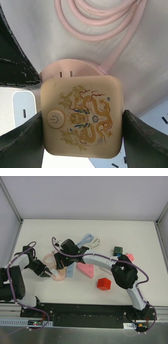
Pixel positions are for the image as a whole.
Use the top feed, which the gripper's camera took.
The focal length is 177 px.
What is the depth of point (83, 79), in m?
0.12
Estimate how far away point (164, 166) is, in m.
0.07
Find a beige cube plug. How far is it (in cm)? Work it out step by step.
Location: (82, 116)
Edges: (82, 76), (82, 157)
Size in the image = 157 − 76 = 81 px
True size ≈ 5.2 cm
Depth = focal length × true size / size in the image = 177 × 5.2 / 81 = 11.4 cm
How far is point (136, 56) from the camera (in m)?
0.19
